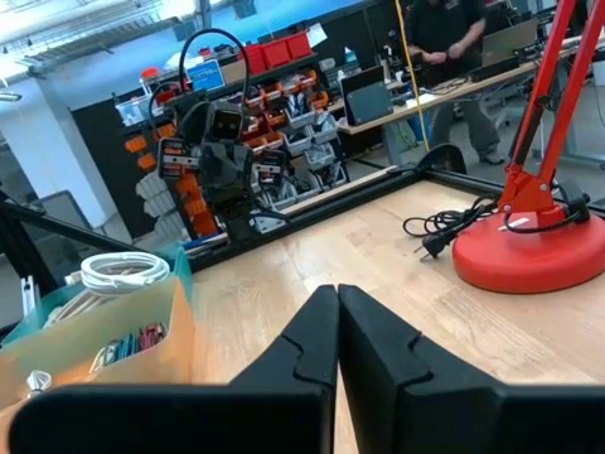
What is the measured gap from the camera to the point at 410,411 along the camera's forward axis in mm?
55

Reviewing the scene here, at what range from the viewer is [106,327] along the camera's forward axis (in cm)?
55.5

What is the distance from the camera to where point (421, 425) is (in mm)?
51

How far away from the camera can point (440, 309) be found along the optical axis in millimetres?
400

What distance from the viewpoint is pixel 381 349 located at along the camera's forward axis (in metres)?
0.069

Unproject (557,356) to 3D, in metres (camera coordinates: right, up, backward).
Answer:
(0.192, -0.097, -0.307)

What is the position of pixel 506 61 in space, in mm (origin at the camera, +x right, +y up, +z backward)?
(1417, 1156, -2849)

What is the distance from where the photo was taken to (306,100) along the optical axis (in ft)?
9.948

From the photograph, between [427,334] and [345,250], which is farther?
[345,250]

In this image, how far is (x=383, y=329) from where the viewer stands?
7.7 centimetres

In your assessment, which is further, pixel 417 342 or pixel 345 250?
pixel 345 250

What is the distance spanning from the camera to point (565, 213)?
41.5 centimetres

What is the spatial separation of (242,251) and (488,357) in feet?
1.727

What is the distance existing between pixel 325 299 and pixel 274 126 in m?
3.085

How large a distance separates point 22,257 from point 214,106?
43.5 cm

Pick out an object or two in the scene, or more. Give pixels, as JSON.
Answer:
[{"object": "person", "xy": [443, 37]}, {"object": "bench", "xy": [494, 82]}]

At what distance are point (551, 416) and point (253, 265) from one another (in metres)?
0.672

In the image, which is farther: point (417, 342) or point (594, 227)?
point (594, 227)
